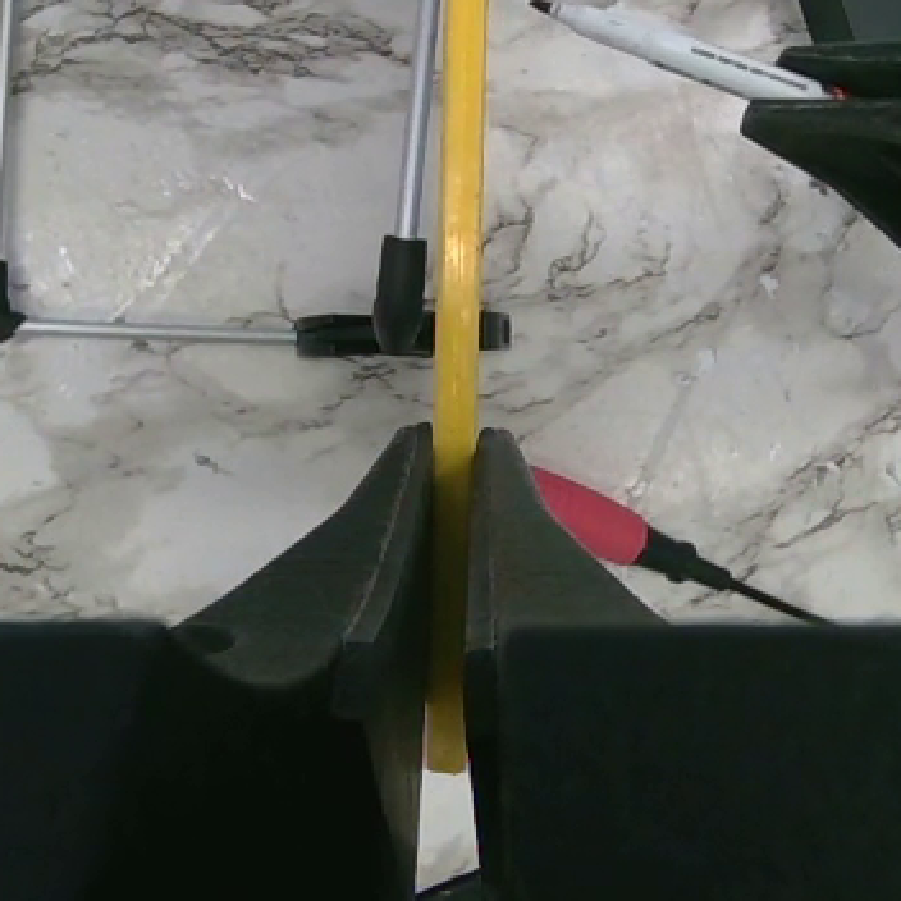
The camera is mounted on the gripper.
Could you work out how far sideways the hand needs to shift to line up with the marker @ (679, 55)? Right by 2.1 inches
how far do the fingers have to go forward to get to the marker @ (679, 55) 5.3 inches
